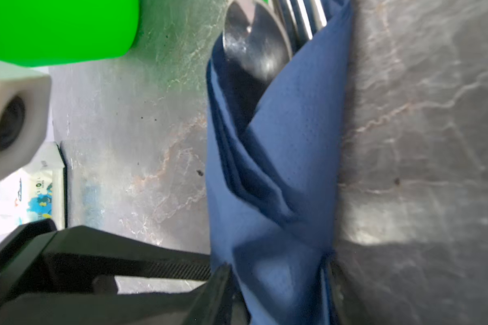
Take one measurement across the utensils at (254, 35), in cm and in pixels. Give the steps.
Actual size ≈ 2.2 cm
Edge pixels: (233, 60), (274, 14)
Size in the image = √((274 - 233)² + (60 - 14)²) = 62 px
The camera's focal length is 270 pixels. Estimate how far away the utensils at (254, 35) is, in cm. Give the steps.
Depth = focal length · actual size / size in the image = 270 · 2.2 / 62 = 9.6 cm
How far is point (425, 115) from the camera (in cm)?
7.3
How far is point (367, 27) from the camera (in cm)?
8.3
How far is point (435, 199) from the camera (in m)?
0.073
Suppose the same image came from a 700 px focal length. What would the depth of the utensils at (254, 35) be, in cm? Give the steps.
Depth = focal length · actual size / size in the image = 700 · 2.2 / 62 = 24.8 cm
